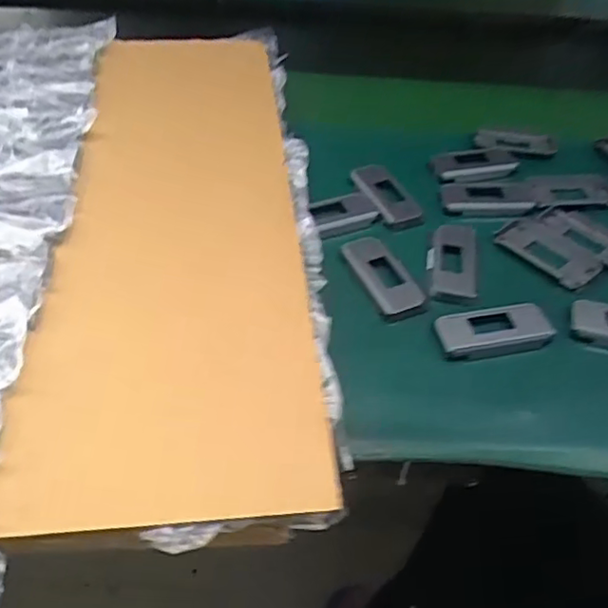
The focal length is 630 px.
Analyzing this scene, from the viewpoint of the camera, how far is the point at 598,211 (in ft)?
1.663

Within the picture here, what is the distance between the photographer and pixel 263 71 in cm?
68.2

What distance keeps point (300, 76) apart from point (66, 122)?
0.858 feet

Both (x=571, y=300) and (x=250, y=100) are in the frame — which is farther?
(x=250, y=100)

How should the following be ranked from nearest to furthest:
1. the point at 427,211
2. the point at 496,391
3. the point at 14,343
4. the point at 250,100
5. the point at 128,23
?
the point at 14,343 < the point at 496,391 < the point at 427,211 < the point at 250,100 < the point at 128,23

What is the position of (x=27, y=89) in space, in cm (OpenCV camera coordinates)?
(-23.6, -18.2, 53.3)

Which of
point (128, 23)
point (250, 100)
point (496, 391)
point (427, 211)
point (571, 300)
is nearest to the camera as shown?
point (496, 391)

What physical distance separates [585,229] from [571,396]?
16.3cm

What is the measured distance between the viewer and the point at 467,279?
0.438 m

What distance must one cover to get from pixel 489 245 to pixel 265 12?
0.503m

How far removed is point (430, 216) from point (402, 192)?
0.108ft

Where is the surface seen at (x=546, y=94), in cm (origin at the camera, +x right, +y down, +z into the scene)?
(27.4, -23.6, 70.7)

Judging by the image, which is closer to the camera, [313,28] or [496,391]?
[496,391]

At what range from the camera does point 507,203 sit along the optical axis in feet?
1.656

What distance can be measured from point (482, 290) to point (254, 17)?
0.561 m

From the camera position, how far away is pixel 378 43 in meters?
0.763

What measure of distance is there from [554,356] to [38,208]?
14.04 inches

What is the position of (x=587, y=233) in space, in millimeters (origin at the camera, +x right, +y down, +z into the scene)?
(220, -55, 486)

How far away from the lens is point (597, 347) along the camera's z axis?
0.411 m

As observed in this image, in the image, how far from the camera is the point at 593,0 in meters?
0.847

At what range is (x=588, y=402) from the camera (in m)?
0.386

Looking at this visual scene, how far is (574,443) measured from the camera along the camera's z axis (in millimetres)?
364

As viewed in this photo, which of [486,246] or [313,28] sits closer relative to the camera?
[486,246]
